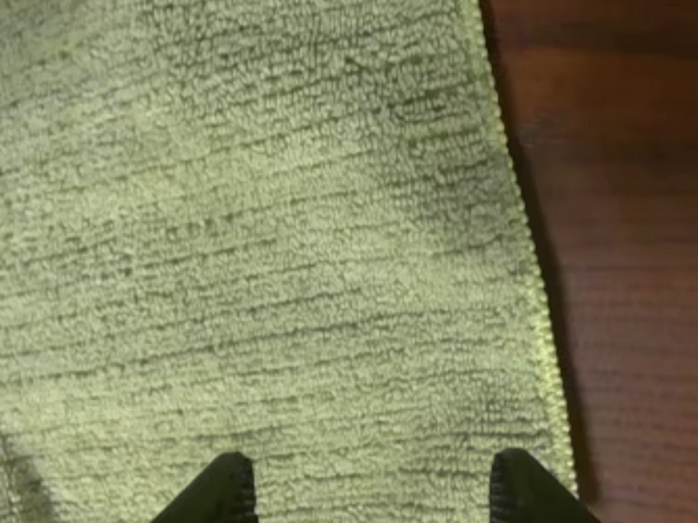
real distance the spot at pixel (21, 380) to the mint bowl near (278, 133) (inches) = no mint bowl in this image
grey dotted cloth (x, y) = no grey dotted cloth in this image
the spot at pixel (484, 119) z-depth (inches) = 5.1
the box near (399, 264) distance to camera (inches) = no box visible
